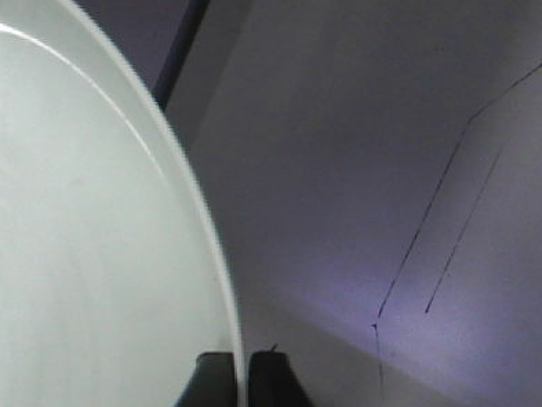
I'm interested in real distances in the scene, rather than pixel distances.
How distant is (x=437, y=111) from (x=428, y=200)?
0.144 metres

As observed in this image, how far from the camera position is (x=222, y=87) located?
1.262 metres

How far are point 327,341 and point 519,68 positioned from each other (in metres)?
0.518

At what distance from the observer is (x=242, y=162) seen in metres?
1.214

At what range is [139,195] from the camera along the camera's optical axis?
0.142 metres

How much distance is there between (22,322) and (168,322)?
0.110ft

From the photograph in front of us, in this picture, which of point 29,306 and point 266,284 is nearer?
point 29,306

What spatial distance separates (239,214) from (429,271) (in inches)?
13.27

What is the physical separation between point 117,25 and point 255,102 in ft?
0.963

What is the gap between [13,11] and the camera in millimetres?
144

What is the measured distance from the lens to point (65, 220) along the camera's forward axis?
0.146 m

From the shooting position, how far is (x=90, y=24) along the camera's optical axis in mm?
138

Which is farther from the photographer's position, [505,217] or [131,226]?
[505,217]

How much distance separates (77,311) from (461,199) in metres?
0.995

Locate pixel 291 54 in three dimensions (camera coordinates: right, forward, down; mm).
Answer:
(37, 1233, -265)

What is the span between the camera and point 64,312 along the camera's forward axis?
0.145 m

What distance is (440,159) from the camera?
110.2 cm

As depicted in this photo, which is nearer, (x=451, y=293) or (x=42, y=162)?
(x=42, y=162)

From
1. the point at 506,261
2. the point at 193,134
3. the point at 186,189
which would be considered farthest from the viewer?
the point at 193,134

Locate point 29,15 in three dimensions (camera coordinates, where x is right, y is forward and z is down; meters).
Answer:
(-0.050, 0.143, -0.039)

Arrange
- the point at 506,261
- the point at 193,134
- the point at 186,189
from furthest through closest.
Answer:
the point at 193,134 > the point at 506,261 > the point at 186,189

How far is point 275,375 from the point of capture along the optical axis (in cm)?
10.4

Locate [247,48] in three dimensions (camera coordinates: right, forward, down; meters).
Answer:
(-0.043, 1.264, -0.283)
